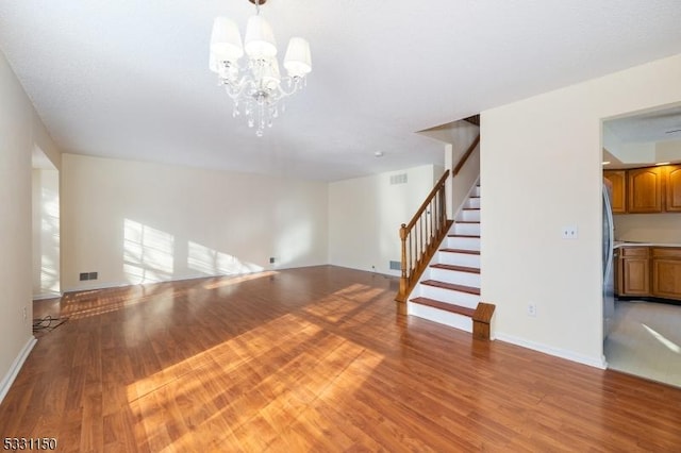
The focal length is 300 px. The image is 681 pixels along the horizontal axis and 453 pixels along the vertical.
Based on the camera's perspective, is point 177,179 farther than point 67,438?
Yes

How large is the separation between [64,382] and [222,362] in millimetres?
1113

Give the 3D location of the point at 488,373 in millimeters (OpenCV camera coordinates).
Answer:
(1193, 1184, 2393)

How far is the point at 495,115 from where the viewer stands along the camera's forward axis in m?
3.15

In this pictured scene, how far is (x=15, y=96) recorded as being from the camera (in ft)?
7.89

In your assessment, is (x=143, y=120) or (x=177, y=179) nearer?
(x=143, y=120)

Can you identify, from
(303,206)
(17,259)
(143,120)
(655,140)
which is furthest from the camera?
(303,206)

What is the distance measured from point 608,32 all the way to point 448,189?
9.09 ft

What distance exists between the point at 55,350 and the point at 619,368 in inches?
197

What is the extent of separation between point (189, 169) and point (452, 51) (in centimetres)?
580

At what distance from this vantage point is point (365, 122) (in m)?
3.58

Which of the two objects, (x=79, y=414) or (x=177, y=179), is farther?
(x=177, y=179)

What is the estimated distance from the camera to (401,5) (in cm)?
165

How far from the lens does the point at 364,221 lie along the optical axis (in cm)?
757

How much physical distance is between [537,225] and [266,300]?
146 inches

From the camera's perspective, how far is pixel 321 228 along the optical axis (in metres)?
8.48

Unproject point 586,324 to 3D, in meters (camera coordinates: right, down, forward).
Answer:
(2.13, 0.85, 2.57)

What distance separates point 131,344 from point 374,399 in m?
2.48

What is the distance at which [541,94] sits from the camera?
2.79 metres

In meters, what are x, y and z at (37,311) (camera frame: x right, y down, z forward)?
(-4.08, 1.14, 4.01)

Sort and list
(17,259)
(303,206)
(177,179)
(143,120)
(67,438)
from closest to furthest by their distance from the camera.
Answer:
(67,438), (17,259), (143,120), (177,179), (303,206)

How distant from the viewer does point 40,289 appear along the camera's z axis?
15.3 feet

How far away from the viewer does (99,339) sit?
3.06m
